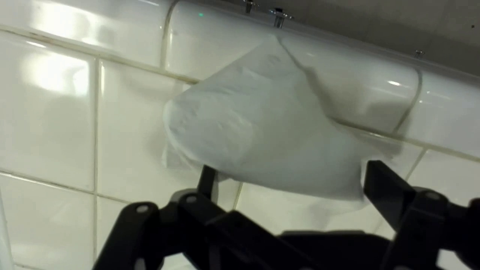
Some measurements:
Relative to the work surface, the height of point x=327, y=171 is 0.029 m.
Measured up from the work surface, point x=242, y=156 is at 0.035 m.
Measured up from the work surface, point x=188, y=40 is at 0.000 m.
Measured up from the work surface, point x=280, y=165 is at 0.033 m.
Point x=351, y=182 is 0.028 m above the work surface.
